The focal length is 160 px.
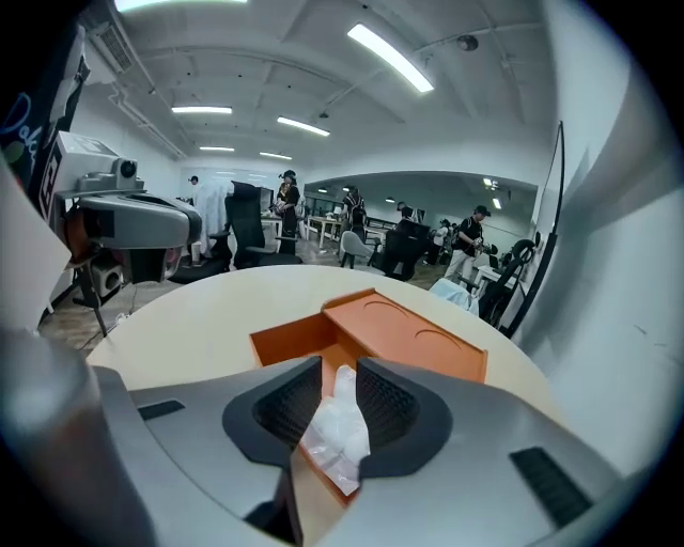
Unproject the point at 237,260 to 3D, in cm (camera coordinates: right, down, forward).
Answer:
(-86.1, -13.6, 125.7)

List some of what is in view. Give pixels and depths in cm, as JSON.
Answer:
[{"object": "orange box", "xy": [395, 331], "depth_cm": 23.0}]

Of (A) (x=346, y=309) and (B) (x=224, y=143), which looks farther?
(B) (x=224, y=143)

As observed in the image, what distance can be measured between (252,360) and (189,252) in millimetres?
1638

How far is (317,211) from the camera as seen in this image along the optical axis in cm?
530.1

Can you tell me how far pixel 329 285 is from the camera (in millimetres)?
520

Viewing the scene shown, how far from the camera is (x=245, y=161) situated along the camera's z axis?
457.3cm

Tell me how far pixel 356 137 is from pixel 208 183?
14.554 feet

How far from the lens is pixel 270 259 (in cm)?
144.5

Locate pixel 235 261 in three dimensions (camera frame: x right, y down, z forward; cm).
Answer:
(-88.7, -12.8, 126.4)

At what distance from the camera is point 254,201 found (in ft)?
4.756

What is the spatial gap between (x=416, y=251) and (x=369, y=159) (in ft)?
11.053

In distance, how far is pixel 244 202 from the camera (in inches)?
52.23

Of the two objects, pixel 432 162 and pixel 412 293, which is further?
pixel 432 162

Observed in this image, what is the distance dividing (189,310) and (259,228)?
1.406 m

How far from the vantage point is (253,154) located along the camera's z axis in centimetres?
455.0

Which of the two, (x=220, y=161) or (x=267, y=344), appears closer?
(x=267, y=344)

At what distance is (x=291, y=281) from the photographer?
50.1 centimetres
